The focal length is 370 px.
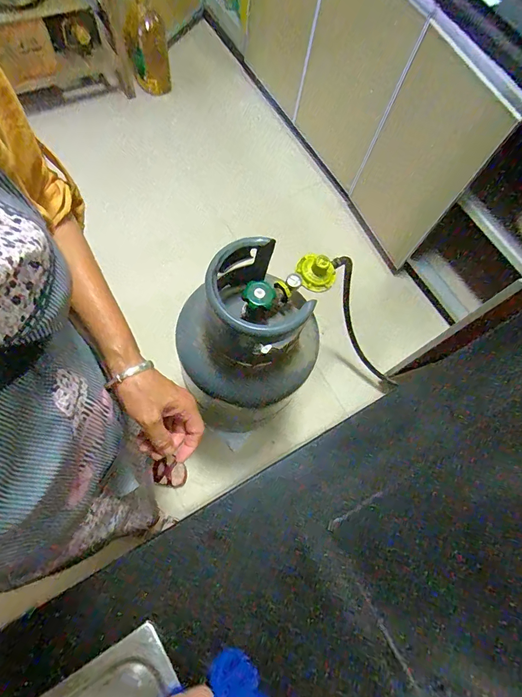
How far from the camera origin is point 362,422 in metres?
0.497

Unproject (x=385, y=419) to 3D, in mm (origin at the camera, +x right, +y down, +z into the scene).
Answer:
(167, 95, 495)

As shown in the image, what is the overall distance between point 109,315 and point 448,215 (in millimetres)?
1131

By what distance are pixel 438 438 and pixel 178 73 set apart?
22.12 inches

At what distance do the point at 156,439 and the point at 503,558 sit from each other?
428 millimetres

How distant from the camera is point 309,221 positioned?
1.373 m

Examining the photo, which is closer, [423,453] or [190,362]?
[423,453]

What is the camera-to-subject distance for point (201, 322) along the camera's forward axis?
0.731m

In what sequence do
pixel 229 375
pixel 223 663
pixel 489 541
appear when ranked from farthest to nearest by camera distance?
pixel 229 375 → pixel 489 541 → pixel 223 663

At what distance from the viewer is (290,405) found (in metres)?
1.261

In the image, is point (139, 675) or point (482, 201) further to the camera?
point (482, 201)

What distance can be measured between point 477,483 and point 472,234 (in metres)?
1.009

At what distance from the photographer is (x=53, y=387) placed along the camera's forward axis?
0.898ft

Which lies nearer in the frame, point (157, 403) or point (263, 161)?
point (157, 403)

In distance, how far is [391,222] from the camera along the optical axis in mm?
1252

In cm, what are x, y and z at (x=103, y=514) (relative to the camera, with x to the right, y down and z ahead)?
(-18.1, 19.1, 42.4)

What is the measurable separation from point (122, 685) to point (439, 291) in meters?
1.571

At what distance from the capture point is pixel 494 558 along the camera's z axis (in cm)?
44.1

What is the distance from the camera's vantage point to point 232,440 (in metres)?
1.125

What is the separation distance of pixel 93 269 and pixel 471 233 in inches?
47.64

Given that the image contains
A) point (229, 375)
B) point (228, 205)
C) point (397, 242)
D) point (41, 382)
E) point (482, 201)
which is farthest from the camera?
point (397, 242)

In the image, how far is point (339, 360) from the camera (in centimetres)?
133.1

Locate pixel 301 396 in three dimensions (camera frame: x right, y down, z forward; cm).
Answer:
(14.3, 16.9, 129.4)
